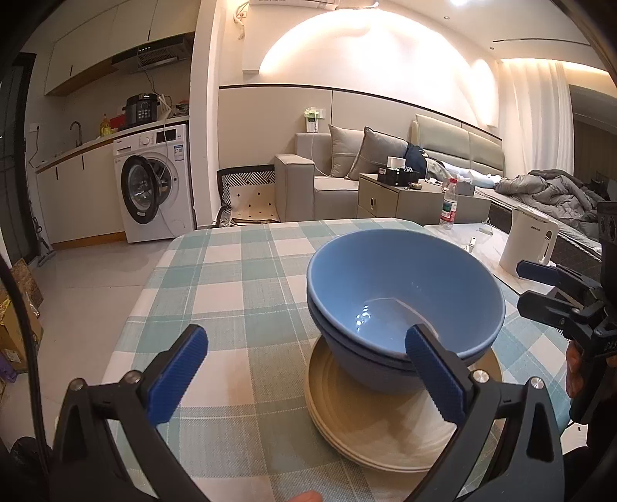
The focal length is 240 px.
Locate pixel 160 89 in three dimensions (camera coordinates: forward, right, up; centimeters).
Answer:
(142.2, -131.3, 149.7)

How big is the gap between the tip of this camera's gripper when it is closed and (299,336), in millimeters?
159

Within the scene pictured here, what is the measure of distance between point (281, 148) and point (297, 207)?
83.9cm

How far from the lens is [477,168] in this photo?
7.596 ft

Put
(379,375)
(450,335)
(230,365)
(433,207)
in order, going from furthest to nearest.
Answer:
(433,207) > (230,365) > (450,335) > (379,375)

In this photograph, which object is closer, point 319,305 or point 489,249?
point 319,305

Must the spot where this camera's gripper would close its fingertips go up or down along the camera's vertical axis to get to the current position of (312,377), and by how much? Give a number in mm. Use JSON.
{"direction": "down", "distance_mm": 71}

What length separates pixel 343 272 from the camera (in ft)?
0.736

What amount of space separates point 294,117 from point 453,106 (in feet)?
6.658

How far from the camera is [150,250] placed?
4.743 feet

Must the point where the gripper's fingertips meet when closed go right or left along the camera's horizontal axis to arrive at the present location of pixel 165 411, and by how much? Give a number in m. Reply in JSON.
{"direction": "left", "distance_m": 0.049}

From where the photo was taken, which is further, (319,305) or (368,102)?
(368,102)

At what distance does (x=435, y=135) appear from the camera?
6.710ft

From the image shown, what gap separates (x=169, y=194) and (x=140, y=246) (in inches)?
18.62

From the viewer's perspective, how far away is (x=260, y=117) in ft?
5.934

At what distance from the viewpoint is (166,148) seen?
1.271 meters

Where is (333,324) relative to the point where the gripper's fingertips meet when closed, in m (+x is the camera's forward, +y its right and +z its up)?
(0.005, 0.016, -0.006)

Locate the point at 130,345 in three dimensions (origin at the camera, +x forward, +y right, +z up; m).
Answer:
(0.228, -0.228, -0.115)

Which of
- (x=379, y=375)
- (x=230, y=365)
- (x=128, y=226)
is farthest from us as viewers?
(x=128, y=226)

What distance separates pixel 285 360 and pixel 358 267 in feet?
0.420

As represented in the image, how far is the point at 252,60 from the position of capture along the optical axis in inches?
59.48

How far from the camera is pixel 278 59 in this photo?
5.211ft

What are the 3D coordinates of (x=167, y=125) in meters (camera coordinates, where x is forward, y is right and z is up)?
(1.244, -0.966, 0.907)

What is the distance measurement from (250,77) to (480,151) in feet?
9.392

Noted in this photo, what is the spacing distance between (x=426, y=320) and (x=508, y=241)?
0.691m

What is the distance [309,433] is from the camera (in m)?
0.165

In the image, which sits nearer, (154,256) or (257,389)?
(257,389)
